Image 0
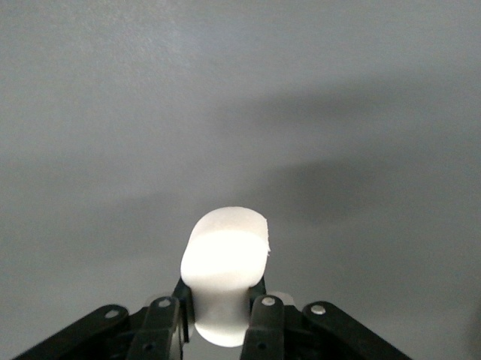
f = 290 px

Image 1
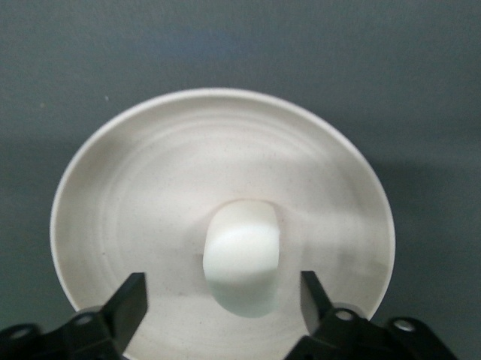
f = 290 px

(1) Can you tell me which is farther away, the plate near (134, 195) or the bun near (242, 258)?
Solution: The plate sits farther back.
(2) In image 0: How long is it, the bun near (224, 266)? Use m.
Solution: I make the bun near (224, 266) about 0.067 m.
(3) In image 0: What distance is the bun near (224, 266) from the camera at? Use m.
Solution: 0.131 m, roughly.
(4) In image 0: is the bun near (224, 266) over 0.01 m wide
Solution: yes
